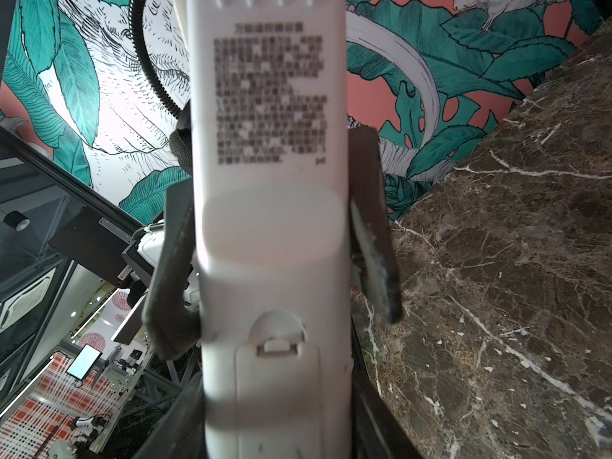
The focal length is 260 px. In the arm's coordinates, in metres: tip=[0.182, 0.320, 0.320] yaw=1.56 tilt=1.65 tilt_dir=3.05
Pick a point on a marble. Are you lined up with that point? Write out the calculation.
Marble: at (508, 279)
Where the gripper would land, going straight down: below the picture
Gap right in the picture ~ 0.142 m
Gap up in the picture ~ 0.238 m
Picture right, in the arm's axes = (cos(yaw), sin(yaw)) = (cos(1.56), sin(1.56)) = (0.011, 1.000)
Picture up, in the arm's axes = (-sin(yaw), cos(yaw)) = (-1.000, 0.011)
Move = gap right * picture right + gap up * picture up = 0.142 * (0.011, 1.000) + 0.238 * (-1.000, 0.011) = (-0.236, 0.145) m
Goal = tip + move = (0.182, 0.320) + (-0.236, 0.145) = (-0.054, 0.465) m
Distance to move = sqrt((-0.236)**2 + 0.145**2) = 0.277 m
Lined up (within 0.02 m)? 0.277 >= 0.02, so no
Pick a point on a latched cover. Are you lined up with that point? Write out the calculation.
Latched cover: at (277, 397)
Where the gripper would land, going straight down: below the picture
Gap right in the picture ~ 0.012 m
Gap up in the picture ~ -0.017 m (as if seen from straight overhead; perspective puts the point's pixel above the landing spot)
Picture right, in the arm's axes = (cos(yaw), sin(yaw)) = (cos(1.56), sin(1.56)) = (0.011, 1.000)
Picture up, in the arm's axes = (-sin(yaw), cos(yaw)) = (-1.000, 0.011)
Move = gap right * picture right + gap up * picture up = 0.012 * (0.011, 1.000) + (-0.017) * (-1.000, 0.011) = (0.017, 0.012) m
Goal = tip + move = (0.182, 0.320) + (0.017, 0.012) = (0.199, 0.332) m
Distance to move = sqrt(0.017**2 + 0.012**2) = 0.021 m
Lined up (within 0.02 m)? 0.021 >= 0.02, so no
